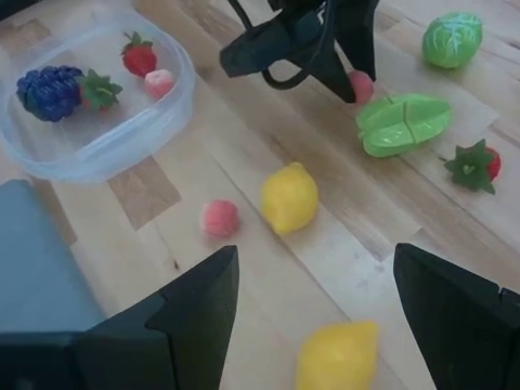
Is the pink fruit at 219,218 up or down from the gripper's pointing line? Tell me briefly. The gripper should go down.
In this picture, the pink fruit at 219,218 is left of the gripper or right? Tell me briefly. Left, that's it.
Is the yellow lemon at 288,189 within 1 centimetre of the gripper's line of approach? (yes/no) No
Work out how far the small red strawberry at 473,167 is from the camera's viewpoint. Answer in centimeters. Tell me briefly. Roughly 25.6 centimetres.
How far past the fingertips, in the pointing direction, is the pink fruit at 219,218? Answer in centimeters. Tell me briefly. About 14.7 centimetres along the axis.
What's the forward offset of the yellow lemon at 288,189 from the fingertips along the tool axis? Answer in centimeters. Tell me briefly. Roughly 14.2 centimetres ahead of the tips.
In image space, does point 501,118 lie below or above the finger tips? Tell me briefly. In the image, point 501,118 is above the finger tips.
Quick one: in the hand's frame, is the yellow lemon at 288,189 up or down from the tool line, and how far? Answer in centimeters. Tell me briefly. Shift 2.8 centimetres down.
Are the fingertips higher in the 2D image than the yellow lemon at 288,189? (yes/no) No.
